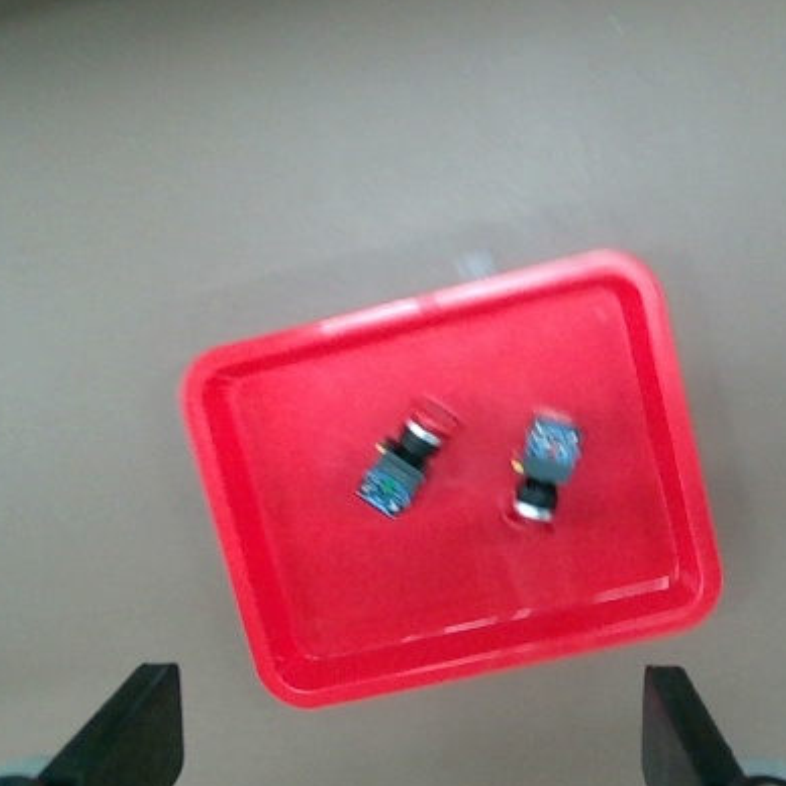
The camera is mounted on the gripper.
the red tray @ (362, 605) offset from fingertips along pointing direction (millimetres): 396
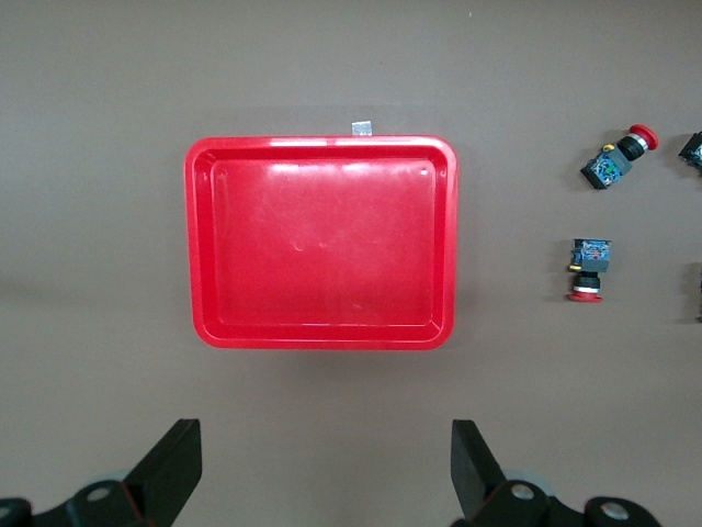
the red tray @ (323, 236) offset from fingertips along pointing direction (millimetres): 391
